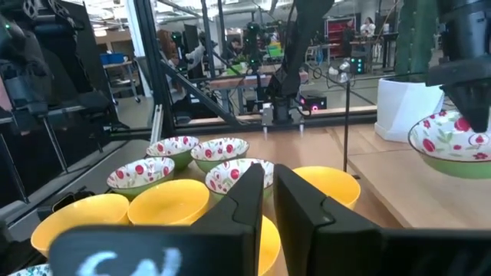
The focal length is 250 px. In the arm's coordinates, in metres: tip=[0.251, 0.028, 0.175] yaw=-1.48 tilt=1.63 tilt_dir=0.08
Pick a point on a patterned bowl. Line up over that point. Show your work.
Patterned bowl: pixel (464, 164)
Where the gripper would land: below the picture
Offset right in the picture ≈ 0.278 m
Offset up in the picture ≈ 0.206 m
Picture right, in the arm's axes = (cos(yaw), sin(yaw)) = (cos(-1.48), sin(-1.48)) = (0.091, -0.996)
Picture up, in the arm's axes = (-sin(yaw), cos(yaw)) = (0.996, 0.091)
Move = offset right × picture right + offset up × picture up = 0.278 × (0.091, -0.996) + 0.206 × (0.996, 0.091) = (0.230, -0.258) m
Target = tip + move = (0.251, 0.028) + (0.230, -0.258) = (0.481, -0.230) m
Length of the move = √(0.230² + (-0.258)²) = 0.346 m
Lined up before moving (within 0.02 m)? 0.346 ≥ 0.02, so no
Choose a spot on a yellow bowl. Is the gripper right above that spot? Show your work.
Yellow bowl: pixel (101, 209)
Where the gripper would land: below the picture
Offset right in the picture ≈ -0.263 m
Offset up in the picture ≈ 0.249 m
Picture right, in the arm's axes = (cos(yaw), sin(yaw)) = (cos(-1.48), sin(-1.48)) = (0.091, -0.996)
Picture up, in the arm's axes = (-sin(yaw), cos(yaw)) = (0.996, 0.091)
Move = offset right × picture right + offset up × picture up = -0.263 × (0.091, -0.996) + 0.249 × (0.996, 0.091) = (0.224, 0.285) m
Target = tip + move = (0.251, 0.028) + (0.224, 0.285) = (0.475, 0.313) m
Length of the move = √(0.224² + 0.285²) = 0.362 m
Lined up (within 0.02 m)? 0.362 ≥ 0.02, so no
